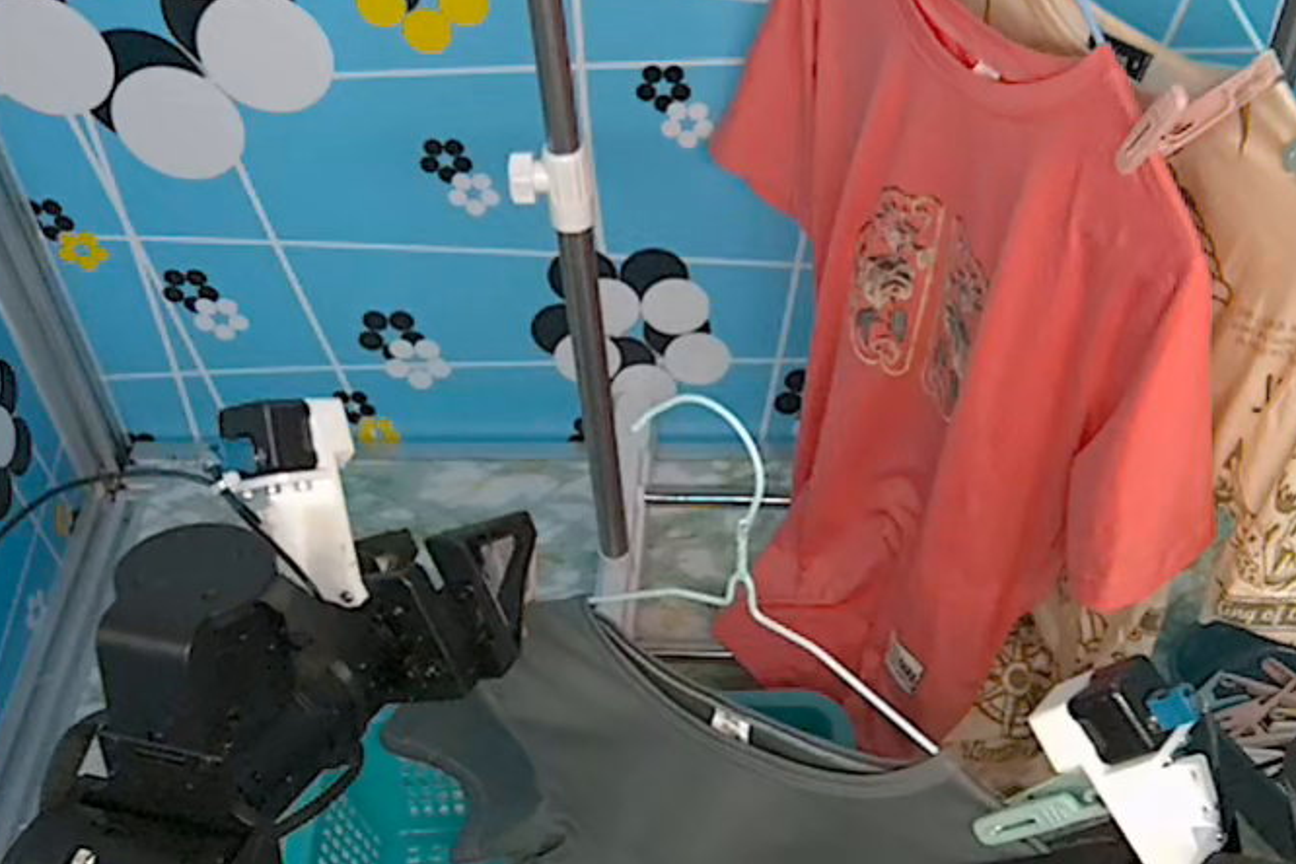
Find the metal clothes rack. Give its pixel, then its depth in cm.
(557, 181), 82.6 cm
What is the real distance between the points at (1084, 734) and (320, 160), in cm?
75.4
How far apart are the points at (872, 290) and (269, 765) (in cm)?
51.2
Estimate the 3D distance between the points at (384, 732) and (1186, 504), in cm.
50.6
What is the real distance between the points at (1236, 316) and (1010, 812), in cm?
28.1
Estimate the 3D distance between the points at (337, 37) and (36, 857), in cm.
68.5
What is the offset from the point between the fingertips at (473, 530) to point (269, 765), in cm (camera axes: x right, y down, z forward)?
-5.5, 9.7, -15.1
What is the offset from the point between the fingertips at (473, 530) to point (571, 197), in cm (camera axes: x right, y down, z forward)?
3.7, -19.8, 12.5
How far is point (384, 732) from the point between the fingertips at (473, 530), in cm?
25.6
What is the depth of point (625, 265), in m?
1.14
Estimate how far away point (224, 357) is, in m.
1.19
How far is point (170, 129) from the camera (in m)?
1.03
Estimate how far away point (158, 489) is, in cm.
121.7
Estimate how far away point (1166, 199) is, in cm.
64.2
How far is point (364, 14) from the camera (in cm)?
97.2
